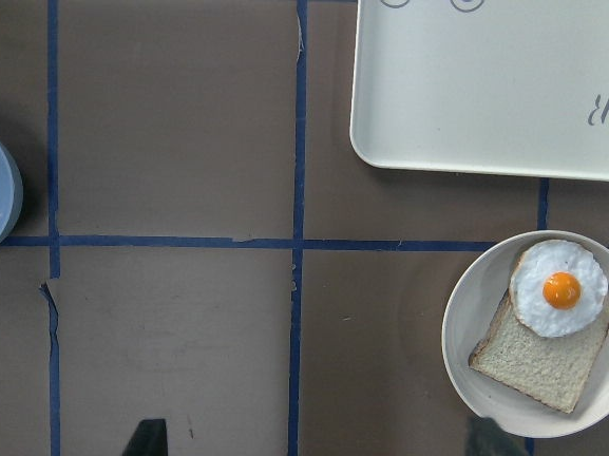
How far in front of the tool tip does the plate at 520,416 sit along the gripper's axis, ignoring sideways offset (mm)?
305 mm

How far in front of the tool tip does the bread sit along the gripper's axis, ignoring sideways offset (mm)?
303 mm

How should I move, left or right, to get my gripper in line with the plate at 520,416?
right

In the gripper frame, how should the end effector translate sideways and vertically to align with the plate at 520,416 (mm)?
right by 226 mm; down by 135 mm

